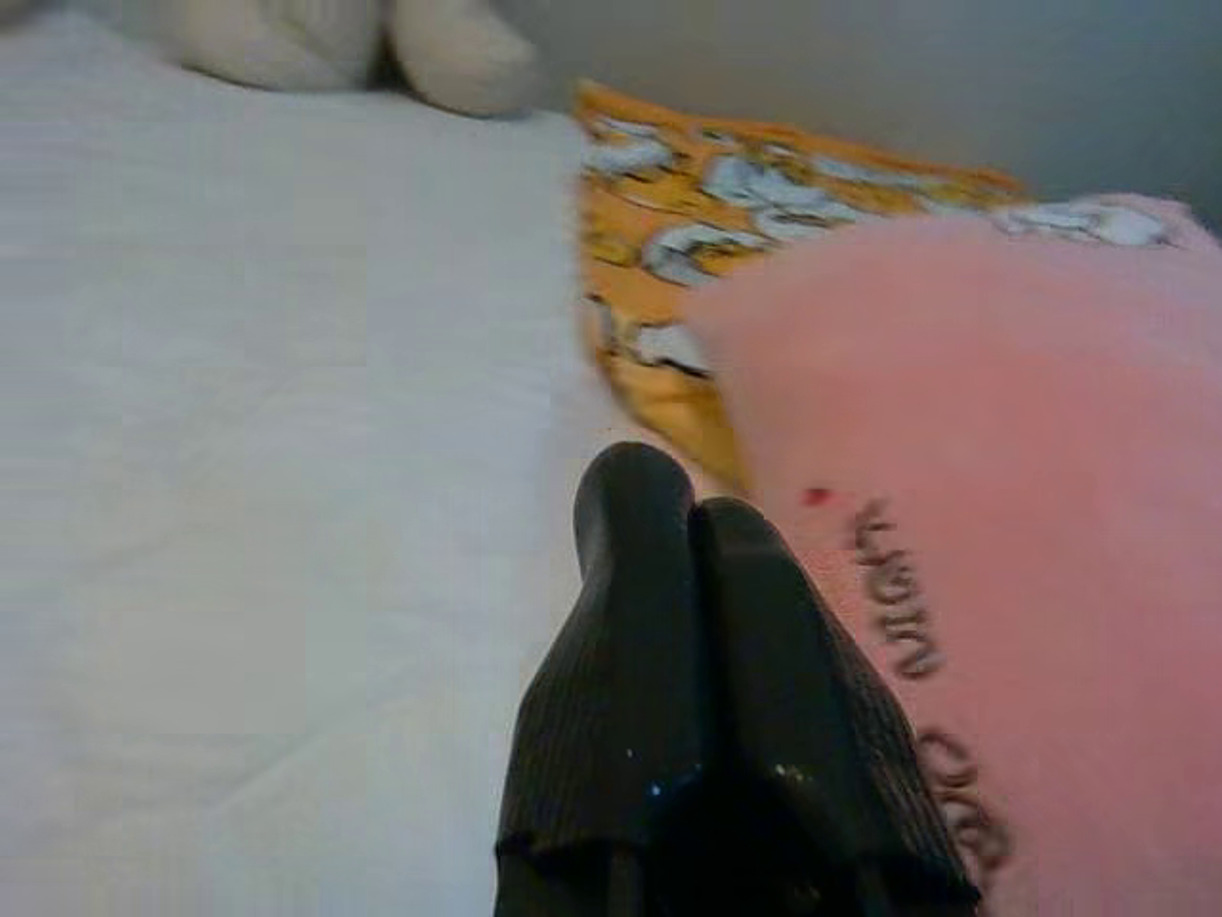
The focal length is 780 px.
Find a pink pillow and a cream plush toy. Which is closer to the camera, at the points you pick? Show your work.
Pink pillow: pixel (974, 402), depth ≈ 26.1 cm
Cream plush toy: pixel (464, 58), depth ≈ 101.8 cm
Compare the depths: 26.1 < 101.8
Answer: pink pillow
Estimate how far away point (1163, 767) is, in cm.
18.7
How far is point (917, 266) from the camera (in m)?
0.326
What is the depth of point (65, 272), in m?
0.497
